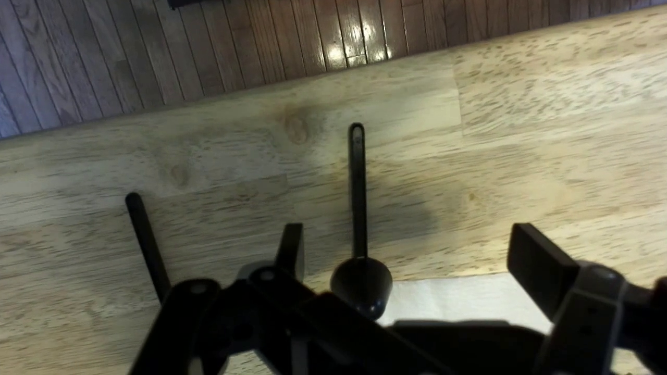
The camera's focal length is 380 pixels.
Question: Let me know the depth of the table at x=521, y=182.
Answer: About 218 millimeters

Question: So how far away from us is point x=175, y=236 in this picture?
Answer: About 215 millimeters

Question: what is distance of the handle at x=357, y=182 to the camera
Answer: About 212 millimeters

